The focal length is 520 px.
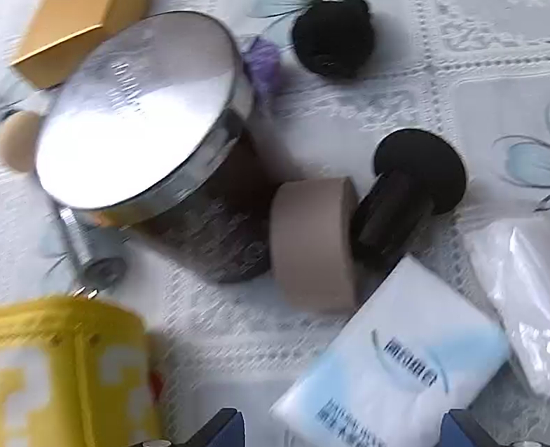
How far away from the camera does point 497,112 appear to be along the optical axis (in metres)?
0.222

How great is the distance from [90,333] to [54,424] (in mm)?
36

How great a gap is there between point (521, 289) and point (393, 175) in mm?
66

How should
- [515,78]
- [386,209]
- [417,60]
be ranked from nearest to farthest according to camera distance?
1. [386,209]
2. [515,78]
3. [417,60]

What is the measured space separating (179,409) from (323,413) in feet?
0.259

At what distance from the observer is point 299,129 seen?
0.829ft

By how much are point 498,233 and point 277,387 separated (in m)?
0.108

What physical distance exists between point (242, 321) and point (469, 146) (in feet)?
0.410

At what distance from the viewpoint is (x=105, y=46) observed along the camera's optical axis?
0.185m

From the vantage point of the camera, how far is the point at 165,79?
0.164m

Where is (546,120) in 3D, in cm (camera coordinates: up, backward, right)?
(5.1, -21.2, 12.0)

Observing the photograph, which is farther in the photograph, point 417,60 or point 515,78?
point 417,60

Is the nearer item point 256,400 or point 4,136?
point 256,400

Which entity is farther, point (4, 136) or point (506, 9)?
point (4, 136)

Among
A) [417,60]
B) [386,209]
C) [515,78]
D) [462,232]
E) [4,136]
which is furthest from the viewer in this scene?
[4,136]

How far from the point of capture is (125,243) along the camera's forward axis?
26.3 cm

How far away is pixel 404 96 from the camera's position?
241mm

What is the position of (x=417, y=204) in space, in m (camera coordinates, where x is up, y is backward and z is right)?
(0.007, -0.185, 0.051)

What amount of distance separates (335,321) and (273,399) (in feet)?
0.132

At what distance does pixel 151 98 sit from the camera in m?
0.162

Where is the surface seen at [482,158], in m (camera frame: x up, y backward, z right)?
(0.030, -0.215, 0.089)

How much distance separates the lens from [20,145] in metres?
0.289

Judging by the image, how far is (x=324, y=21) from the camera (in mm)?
233
